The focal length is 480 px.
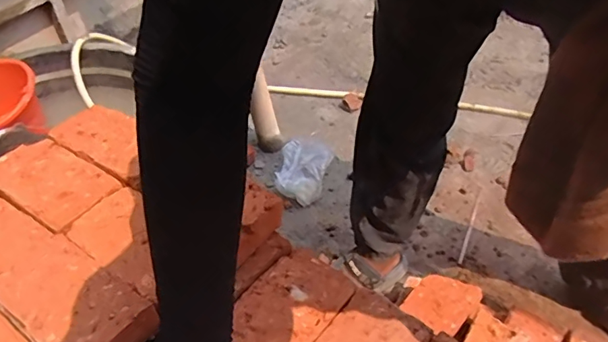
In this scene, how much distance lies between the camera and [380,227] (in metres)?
1.05

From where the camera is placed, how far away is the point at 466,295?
94.6 cm

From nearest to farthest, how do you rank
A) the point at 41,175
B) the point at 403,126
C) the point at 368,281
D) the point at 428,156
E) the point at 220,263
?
1. the point at 220,263
2. the point at 41,175
3. the point at 403,126
4. the point at 428,156
5. the point at 368,281

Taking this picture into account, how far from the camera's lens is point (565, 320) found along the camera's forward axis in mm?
1056

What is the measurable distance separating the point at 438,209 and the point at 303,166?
391mm

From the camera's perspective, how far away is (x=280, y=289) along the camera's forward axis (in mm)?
601

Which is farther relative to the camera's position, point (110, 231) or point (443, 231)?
point (443, 231)

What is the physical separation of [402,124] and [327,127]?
32.59 inches

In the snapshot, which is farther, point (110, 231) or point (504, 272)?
point (504, 272)

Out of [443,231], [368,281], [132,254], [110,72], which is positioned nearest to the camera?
[132,254]

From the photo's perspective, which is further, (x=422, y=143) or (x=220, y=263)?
(x=422, y=143)

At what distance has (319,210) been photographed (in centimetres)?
134.0

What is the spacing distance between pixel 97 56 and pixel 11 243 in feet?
3.42

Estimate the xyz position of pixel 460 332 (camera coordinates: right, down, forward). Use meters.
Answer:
(0.300, 0.309, 0.923)

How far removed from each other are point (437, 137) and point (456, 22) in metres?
0.23

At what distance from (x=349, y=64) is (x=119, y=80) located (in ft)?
3.01

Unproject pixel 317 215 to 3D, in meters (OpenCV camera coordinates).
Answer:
(0.038, 0.123, 1.326)

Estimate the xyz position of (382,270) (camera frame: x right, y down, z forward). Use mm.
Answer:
(181, 231, 1112)

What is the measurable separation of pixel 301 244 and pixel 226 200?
887mm

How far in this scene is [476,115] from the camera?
1.58m

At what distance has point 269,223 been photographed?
66.0 cm

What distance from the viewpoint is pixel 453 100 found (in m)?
0.81

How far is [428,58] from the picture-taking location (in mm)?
742
